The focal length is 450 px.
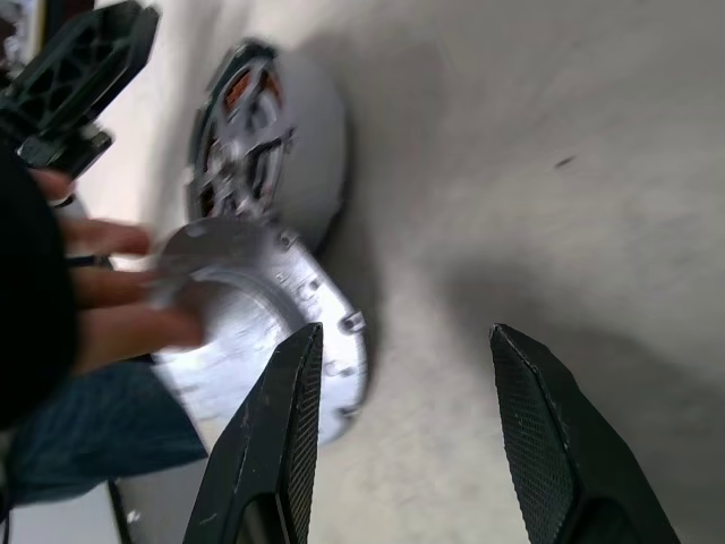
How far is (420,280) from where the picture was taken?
129 mm

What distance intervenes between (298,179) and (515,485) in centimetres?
10.1

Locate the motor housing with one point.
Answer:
[265,137]

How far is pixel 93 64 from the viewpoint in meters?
0.175

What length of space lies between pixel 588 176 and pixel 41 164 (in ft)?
0.697

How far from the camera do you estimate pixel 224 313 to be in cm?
14.8

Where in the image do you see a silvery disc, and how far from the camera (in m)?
(265, 328), 0.141 m

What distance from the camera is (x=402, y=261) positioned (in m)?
0.134

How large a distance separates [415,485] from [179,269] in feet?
0.338

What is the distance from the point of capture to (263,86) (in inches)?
5.78

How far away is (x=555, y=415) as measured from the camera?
0.070 meters

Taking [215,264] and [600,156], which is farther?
[215,264]

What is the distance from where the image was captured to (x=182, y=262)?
154 mm

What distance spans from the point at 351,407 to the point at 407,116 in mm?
91

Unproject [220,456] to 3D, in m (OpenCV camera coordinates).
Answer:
(-0.020, 0.027, 0.065)

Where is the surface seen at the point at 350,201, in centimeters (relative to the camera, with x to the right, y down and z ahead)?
(-0.3, -2.4, 15.3)

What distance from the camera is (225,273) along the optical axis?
0.145 m

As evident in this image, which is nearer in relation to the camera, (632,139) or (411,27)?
(632,139)
